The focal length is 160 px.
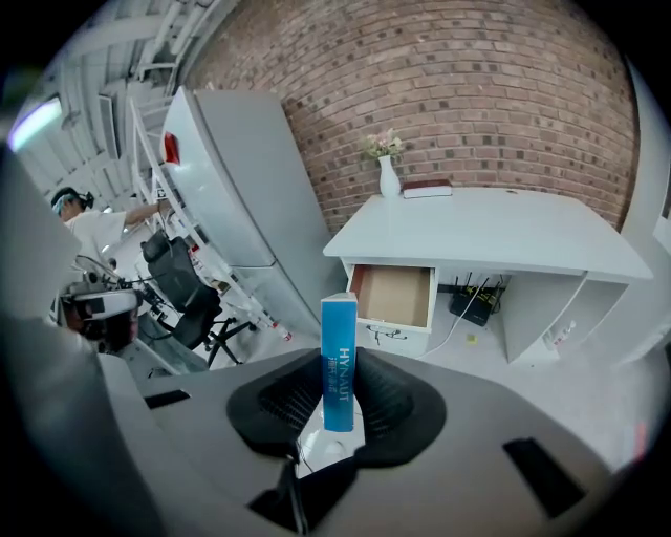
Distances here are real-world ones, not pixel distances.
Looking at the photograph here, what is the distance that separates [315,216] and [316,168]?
33.3 centimetres

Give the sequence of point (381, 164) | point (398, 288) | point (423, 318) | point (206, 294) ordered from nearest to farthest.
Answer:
point (423, 318) → point (398, 288) → point (381, 164) → point (206, 294)

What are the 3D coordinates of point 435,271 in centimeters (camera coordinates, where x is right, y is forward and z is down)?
(30.8, 45.6, 0.8)

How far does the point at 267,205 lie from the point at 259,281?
1.567 ft

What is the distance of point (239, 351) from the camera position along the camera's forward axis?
1.265m

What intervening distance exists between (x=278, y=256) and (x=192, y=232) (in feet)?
2.153

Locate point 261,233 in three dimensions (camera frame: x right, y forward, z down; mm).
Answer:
(-354, 687, -163)

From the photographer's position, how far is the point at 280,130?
702 millimetres

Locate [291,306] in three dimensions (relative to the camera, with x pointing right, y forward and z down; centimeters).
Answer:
(-29.5, 98.3, 24.6)

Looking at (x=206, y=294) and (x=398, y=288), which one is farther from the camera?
(x=206, y=294)

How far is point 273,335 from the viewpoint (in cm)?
131.0

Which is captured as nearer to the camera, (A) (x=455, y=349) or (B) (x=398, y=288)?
(B) (x=398, y=288)

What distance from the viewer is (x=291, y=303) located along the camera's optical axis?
950mm

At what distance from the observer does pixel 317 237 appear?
1068 millimetres

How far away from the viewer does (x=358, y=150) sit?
791 millimetres

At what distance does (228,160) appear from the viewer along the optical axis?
1.630 feet

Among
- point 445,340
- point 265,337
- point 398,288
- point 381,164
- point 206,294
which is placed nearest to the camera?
point 398,288

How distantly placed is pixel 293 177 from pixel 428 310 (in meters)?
0.937

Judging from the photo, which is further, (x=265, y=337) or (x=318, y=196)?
(x=265, y=337)

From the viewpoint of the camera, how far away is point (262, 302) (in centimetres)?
118.7

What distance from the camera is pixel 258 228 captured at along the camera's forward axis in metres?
0.670

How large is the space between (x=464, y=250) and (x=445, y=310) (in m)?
0.853

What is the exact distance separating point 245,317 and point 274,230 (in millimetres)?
1303
